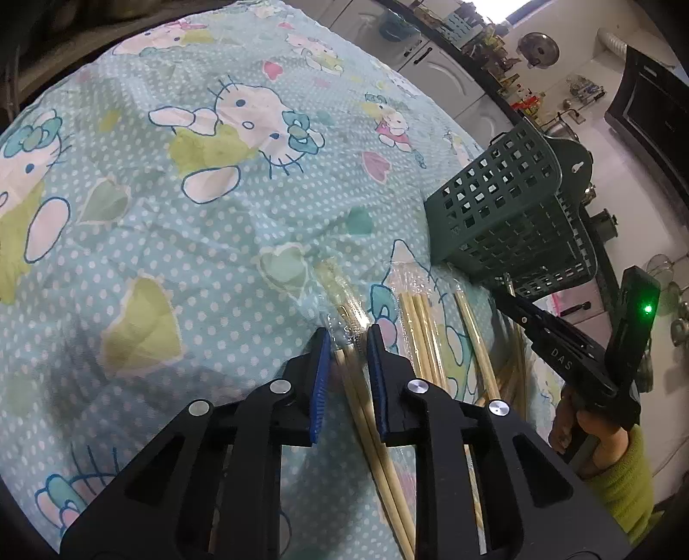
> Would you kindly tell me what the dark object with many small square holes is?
It is a plastic basket.
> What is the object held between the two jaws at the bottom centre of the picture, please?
Chopsticks in clear wrapping
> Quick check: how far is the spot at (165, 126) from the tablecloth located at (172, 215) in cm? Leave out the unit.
6.1
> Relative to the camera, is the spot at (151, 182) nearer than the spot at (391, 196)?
yes
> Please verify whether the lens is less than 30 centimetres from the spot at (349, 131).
yes
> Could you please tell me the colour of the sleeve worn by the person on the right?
Yellowish green
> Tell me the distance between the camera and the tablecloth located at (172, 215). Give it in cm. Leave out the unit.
9.5
